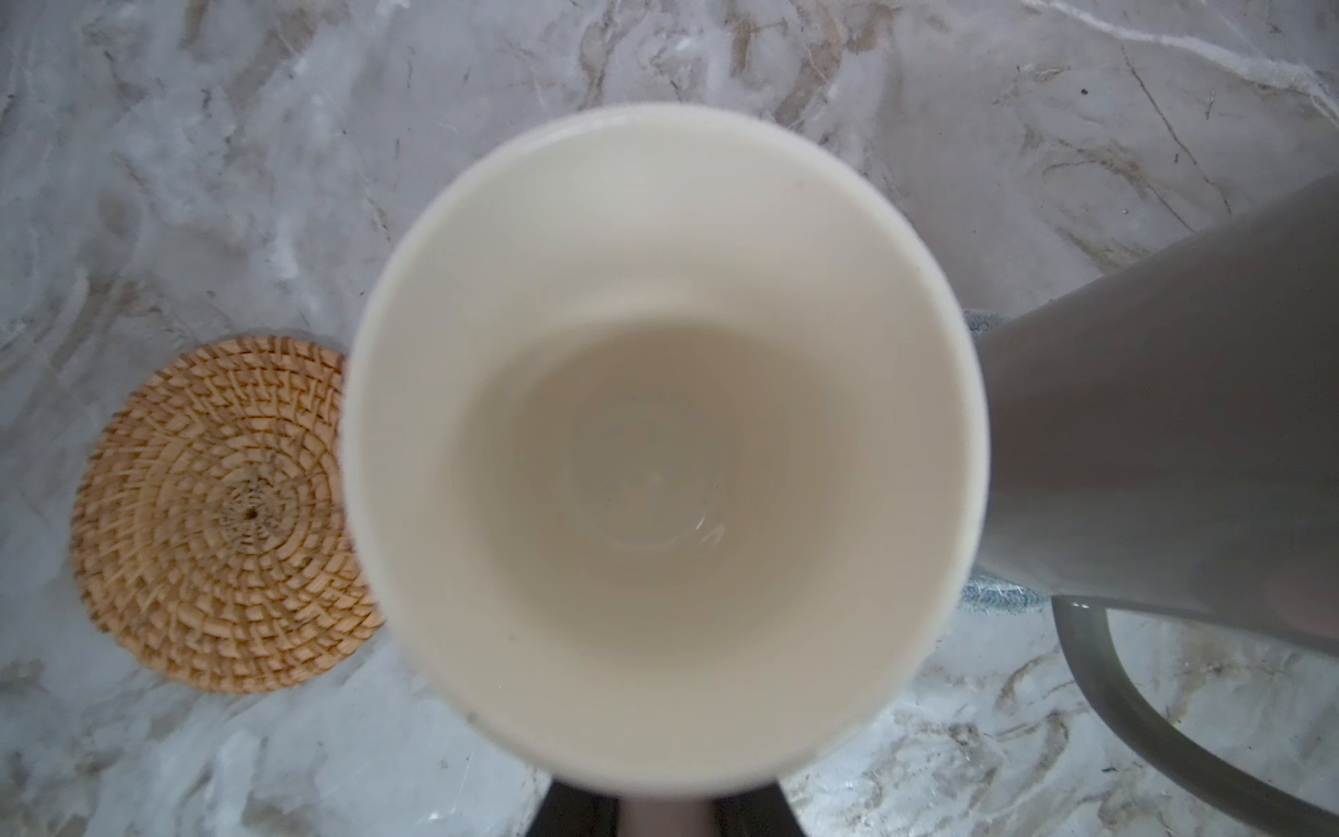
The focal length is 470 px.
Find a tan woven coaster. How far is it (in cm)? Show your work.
Pixel: (216, 565)
Endpoints: (191, 352), (243, 691)
Size in pixels = sqrt((243 - 191)^2 + (691 - 352)^2) = 343 px
True size ≈ 10.5 cm
Depth = focal length * true size / size in pixels = 470 * 10.5 / 343 = 14.4 cm
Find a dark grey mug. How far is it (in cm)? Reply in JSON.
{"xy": [1164, 385], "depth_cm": 8.1}
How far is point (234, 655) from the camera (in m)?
0.148
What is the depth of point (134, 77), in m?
0.169
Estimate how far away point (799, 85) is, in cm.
19.1
